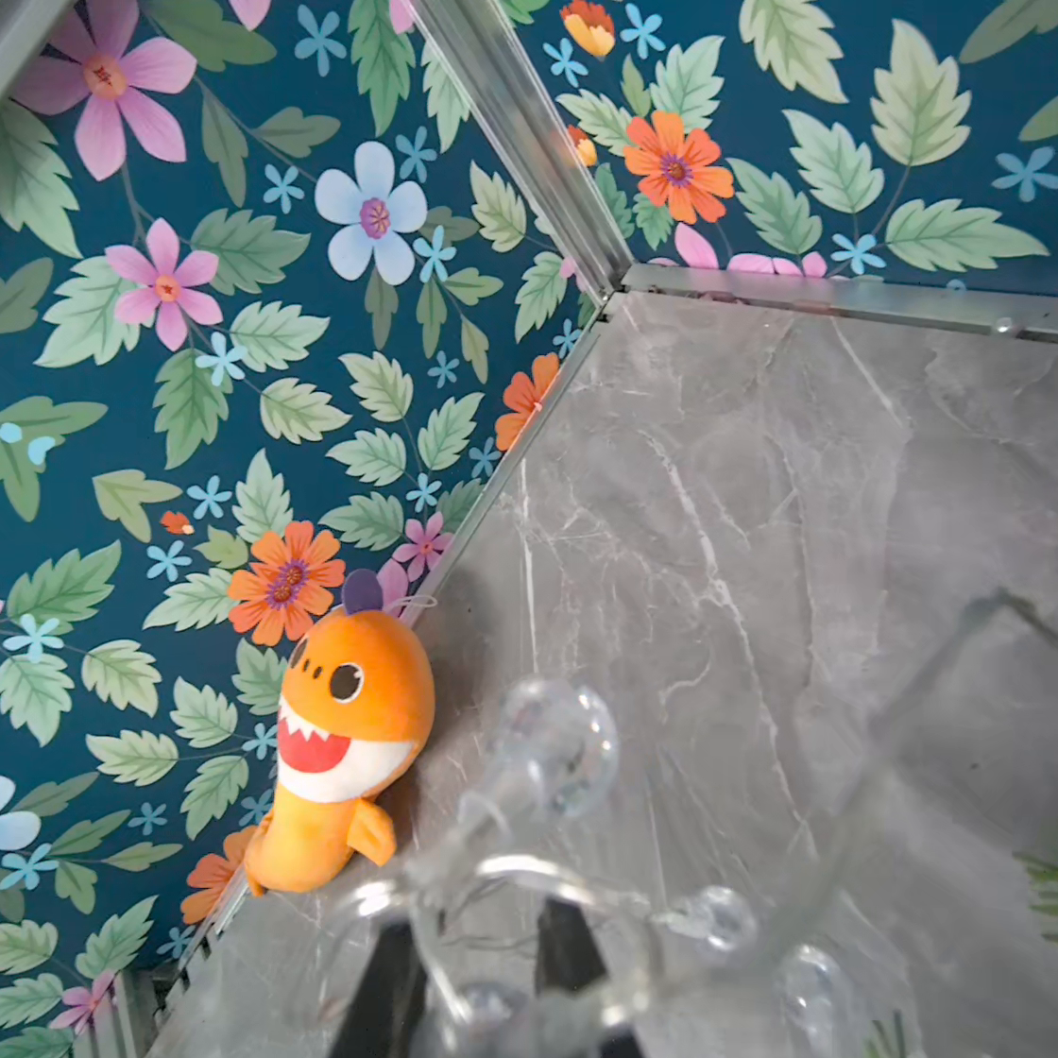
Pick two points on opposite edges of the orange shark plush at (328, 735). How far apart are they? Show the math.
Real size ≈ 9.1 cm
Edges: (278, 724), (415, 754)
Size in pixels = √((415 - 278)² + (754 - 724)²) = 140 px
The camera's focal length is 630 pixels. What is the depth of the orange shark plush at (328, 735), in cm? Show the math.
Distance = focal length × real size / size in pixels = 630 × 9.1 / 140 = 41.0 cm
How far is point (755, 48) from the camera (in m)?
0.337
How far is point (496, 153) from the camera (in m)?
0.501
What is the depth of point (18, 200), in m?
0.348
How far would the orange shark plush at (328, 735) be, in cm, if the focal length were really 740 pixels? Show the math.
Distance = focal length × real size / size in pixels = 740 × 9.1 / 140 = 48.1 cm
